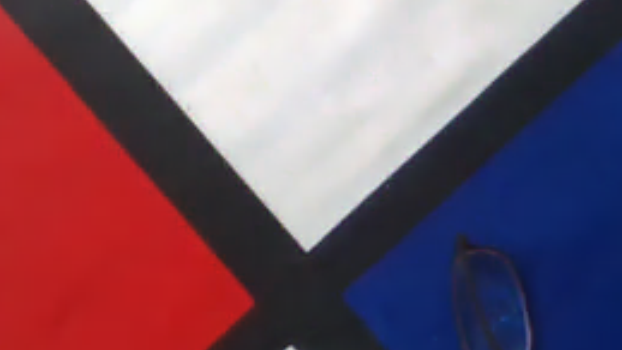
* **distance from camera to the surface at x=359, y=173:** 40.6 cm
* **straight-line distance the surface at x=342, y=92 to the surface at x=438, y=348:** 10.3 cm
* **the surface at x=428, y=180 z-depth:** 39.9 cm
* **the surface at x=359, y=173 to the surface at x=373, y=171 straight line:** 0.6 cm
